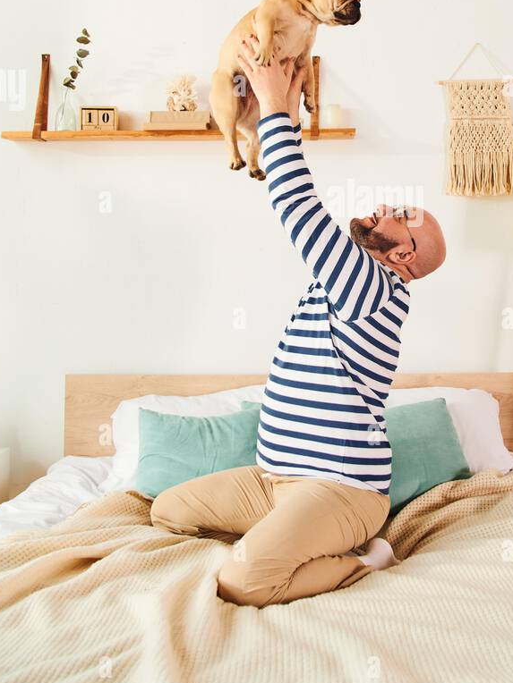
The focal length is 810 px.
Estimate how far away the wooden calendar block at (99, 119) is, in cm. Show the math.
Edge pixels: (79, 119), (119, 119)
Actual span ≈ 13.1 cm
Span in pixels = 119 − 79 = 40 px
Depth = focal length × actual span ÷ span in pixels = 810 × 13.1 ÷ 40 = 265.3 cm
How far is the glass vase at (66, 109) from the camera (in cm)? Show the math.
Edge pixels: (66, 87), (64, 131)
Actual span ≈ 15.0 cm
Span in pixels = √((66 − 64)² + (131 − 87)²) = 44 px
Depth = focal length × actual span ÷ span in pixels = 810 × 15.0 ÷ 44 = 276.1 cm
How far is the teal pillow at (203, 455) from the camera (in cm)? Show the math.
Edge pixels: (138, 451), (256, 451)
Actual span ≈ 30.9 cm
Span in pixels = 256 − 138 = 118 px
Depth = focal length × actual span ÷ span in pixels = 810 × 30.9 ÷ 118 = 212.1 cm
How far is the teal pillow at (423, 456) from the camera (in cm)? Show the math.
Edge pixels: (394, 406), (394, 514)
Actual span ≈ 29.2 cm
Span in pixels = 514 − 406 = 108 px
Depth = focal length × actual span ÷ span in pixels = 810 × 29.2 ÷ 108 = 219.0 cm
